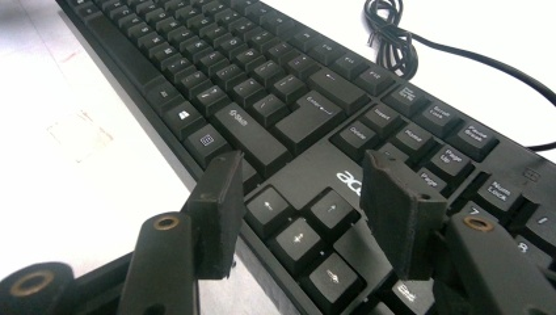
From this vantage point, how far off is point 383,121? ~5.6in
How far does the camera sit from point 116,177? ~6.1in
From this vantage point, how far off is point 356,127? ~5.6in
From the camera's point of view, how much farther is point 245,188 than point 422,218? ~2.4in
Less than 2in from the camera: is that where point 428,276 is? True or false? false
